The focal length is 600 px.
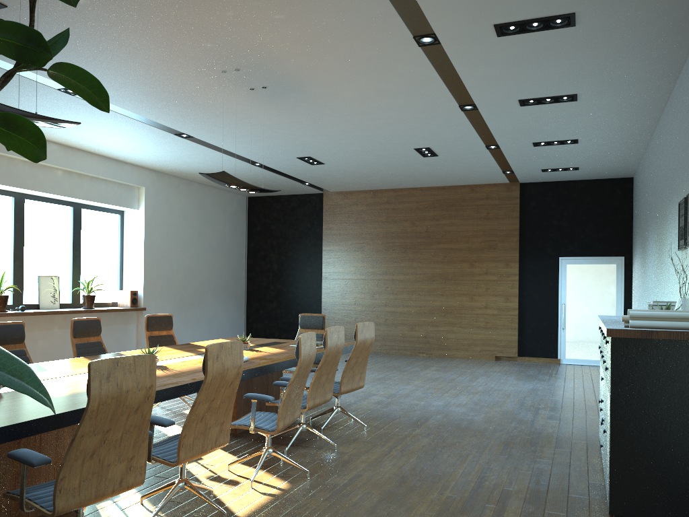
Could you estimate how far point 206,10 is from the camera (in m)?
4.84

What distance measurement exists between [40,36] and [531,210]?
1173 cm

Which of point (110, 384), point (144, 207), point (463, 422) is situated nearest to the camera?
point (110, 384)

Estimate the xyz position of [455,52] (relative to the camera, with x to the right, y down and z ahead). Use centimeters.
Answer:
(105, -221, 564)

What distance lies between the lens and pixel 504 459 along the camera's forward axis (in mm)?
5191

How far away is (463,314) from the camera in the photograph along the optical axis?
12.7 metres

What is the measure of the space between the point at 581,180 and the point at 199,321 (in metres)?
8.52

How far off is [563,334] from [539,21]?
8.29 metres

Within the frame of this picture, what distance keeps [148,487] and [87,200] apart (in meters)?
7.24

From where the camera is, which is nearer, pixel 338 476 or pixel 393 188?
pixel 338 476

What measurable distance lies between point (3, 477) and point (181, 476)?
1.03 metres

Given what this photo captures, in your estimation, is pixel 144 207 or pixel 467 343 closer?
pixel 144 207

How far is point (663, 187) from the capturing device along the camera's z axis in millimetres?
7329

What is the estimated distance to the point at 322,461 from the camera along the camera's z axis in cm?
506

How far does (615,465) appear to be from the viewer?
12.7 ft

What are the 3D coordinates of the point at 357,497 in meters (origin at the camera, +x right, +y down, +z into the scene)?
(0.09, 1.49, 4.20)

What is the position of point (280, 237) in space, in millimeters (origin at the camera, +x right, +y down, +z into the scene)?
(-1543, -1183, 14464)

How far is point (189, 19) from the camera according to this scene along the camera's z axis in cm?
502

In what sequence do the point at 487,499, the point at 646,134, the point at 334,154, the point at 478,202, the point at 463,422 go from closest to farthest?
the point at 487,499 < the point at 463,422 < the point at 646,134 < the point at 334,154 < the point at 478,202

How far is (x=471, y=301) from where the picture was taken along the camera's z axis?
41.5 ft

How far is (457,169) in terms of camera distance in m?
11.1

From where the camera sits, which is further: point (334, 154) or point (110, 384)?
point (334, 154)

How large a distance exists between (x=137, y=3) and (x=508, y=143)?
5.98 m
